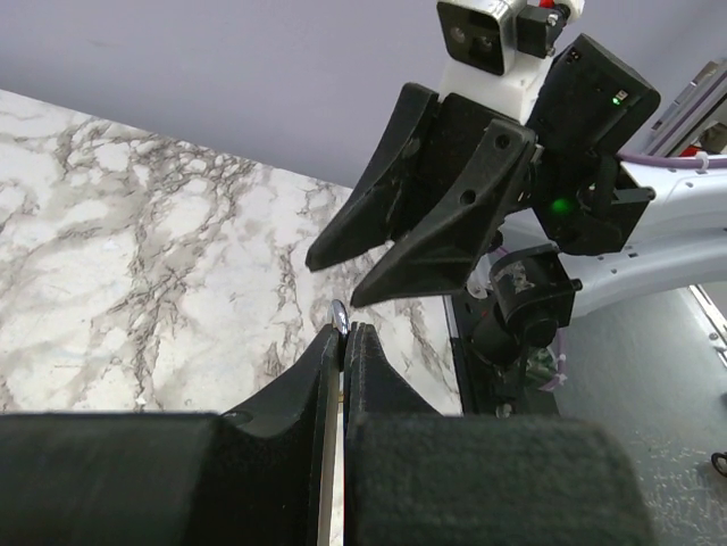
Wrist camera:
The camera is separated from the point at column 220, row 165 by 23.6 inches.
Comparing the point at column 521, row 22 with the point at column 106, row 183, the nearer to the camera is the point at column 521, row 22.
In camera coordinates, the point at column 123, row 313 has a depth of 16.2 inches.
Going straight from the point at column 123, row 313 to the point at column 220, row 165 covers 10.4 inches.
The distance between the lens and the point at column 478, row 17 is 8.4 inches.
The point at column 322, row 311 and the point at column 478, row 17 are 13.5 inches apart.
